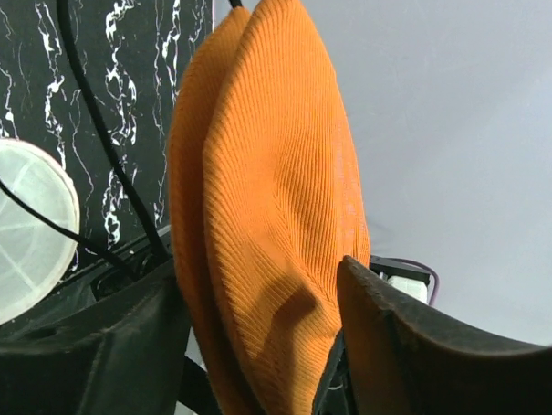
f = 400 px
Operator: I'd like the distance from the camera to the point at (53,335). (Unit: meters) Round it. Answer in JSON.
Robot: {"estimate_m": 0.07}
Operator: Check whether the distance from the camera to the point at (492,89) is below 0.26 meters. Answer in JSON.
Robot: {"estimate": false}
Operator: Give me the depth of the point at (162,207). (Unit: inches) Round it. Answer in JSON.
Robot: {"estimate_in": 23}
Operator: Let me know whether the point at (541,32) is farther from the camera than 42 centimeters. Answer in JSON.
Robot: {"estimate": true}
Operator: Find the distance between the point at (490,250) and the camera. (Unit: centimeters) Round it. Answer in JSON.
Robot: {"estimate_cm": 67}
